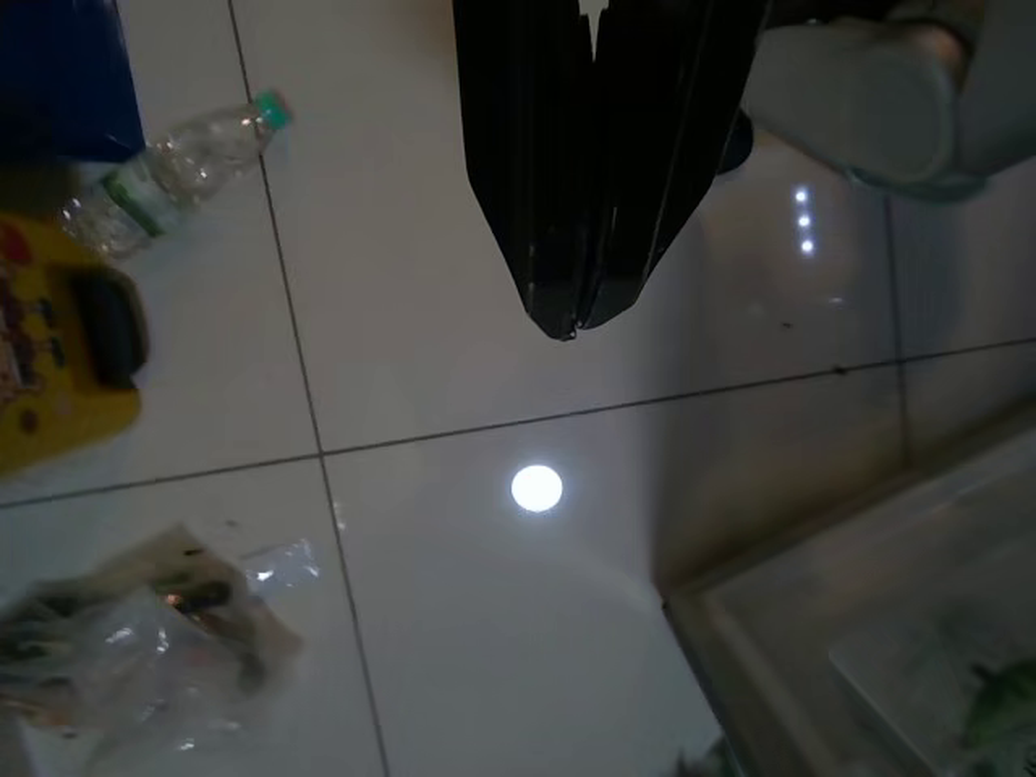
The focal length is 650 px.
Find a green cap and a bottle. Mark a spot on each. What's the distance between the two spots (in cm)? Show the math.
Green cap: pixel (267, 101), depth ≈ 54.2 cm
Bottle: pixel (141, 201), depth ≈ 51.5 cm
Difference across the image ≈ 13.1 cm
Depth difference = 54.2 − 51.5 = 2.7 cm
Total distance = √(difference across the image² + depth difference²) = √(13.1² + 2.7²) = 13.4 cm
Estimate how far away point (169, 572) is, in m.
0.611
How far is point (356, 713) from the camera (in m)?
0.646
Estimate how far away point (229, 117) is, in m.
0.533
